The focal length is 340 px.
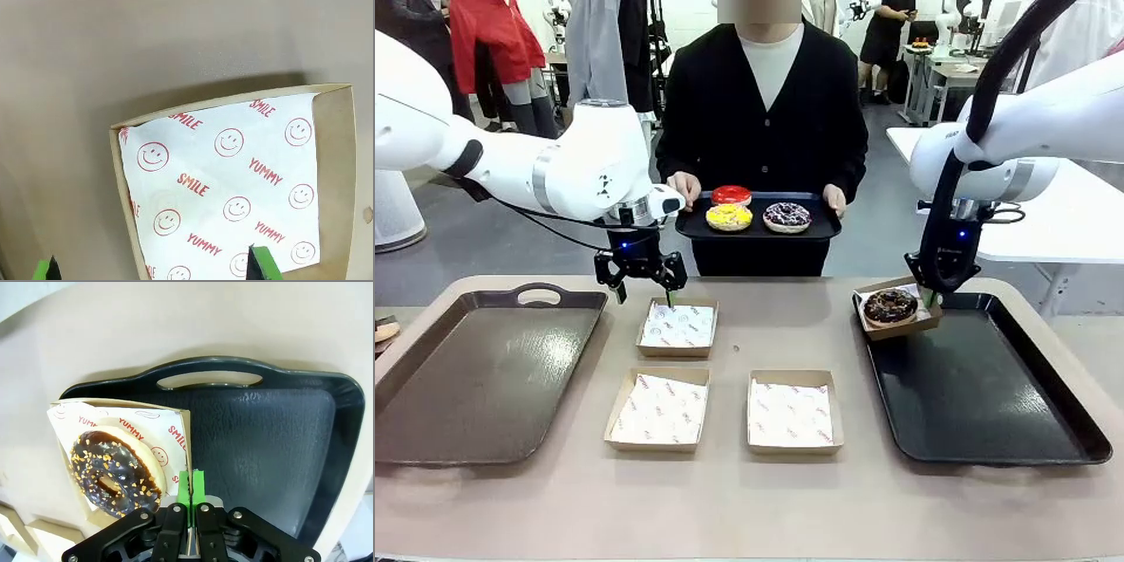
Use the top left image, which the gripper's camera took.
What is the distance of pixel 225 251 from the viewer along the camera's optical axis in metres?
0.224

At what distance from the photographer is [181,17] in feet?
0.607

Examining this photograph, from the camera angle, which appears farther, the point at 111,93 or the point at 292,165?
the point at 292,165

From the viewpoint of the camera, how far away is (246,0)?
188 mm

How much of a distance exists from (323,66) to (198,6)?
0.286ft

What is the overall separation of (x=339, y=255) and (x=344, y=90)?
115 mm

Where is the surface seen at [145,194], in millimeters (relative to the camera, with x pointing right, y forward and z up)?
(-24, 204, -32)

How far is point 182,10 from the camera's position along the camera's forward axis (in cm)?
18.4

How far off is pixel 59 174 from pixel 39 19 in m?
0.091

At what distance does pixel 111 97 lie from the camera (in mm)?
189

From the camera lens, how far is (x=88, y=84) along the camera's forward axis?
0.186 m

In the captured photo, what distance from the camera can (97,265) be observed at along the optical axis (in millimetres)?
212

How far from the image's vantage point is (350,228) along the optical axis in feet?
0.661

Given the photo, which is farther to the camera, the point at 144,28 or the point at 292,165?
the point at 292,165

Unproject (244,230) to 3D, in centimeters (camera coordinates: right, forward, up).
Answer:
(3.9, 22.2, -6.0)

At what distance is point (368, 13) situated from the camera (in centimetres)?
20.1

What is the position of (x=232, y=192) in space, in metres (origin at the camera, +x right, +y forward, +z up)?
(0.029, 0.213, -0.033)

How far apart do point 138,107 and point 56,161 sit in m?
0.058

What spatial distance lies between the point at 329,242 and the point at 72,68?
203mm

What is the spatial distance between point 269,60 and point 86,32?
4.22 inches
